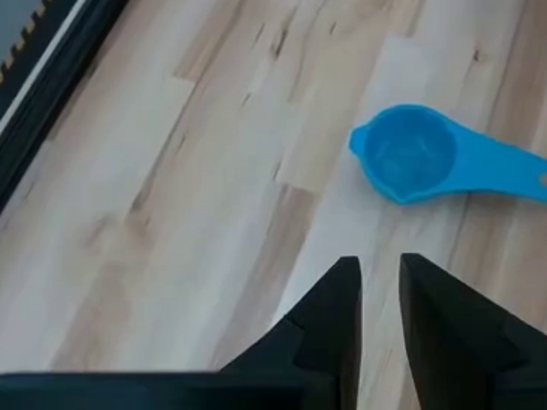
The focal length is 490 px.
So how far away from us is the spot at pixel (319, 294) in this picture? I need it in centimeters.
8.3 centimeters

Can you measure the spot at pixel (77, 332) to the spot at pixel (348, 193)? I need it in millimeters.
211 millimeters

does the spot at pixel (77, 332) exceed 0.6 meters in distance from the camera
No

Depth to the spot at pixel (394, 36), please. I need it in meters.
0.380 meters

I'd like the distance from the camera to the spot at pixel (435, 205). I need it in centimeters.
33.2 centimeters

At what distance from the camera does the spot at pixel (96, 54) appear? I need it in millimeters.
424 millimeters

